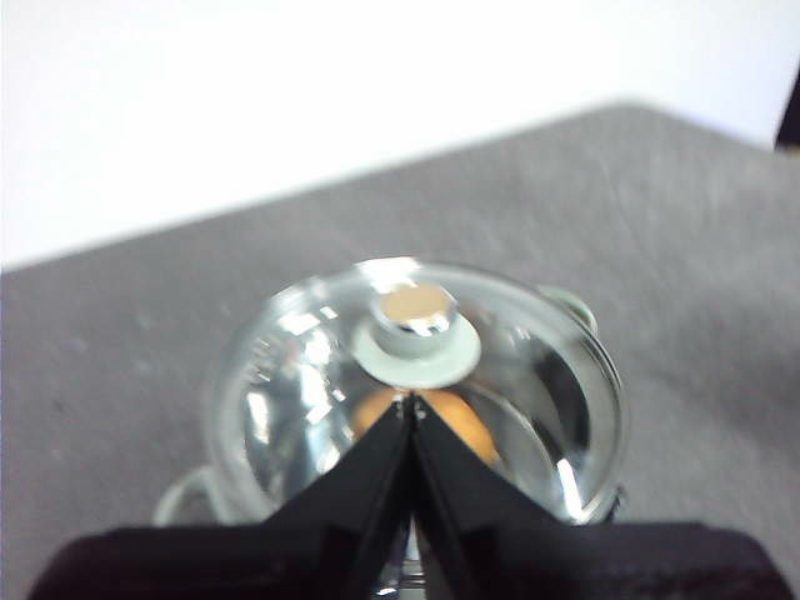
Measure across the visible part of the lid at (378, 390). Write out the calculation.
Physical size ~ 23.9 cm
Opposite edges: (208, 390), (619, 390)
Size in pixels = 619 - 208 = 411 px
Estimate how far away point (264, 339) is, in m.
0.370
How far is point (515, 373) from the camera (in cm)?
41.5
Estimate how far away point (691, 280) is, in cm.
63.6
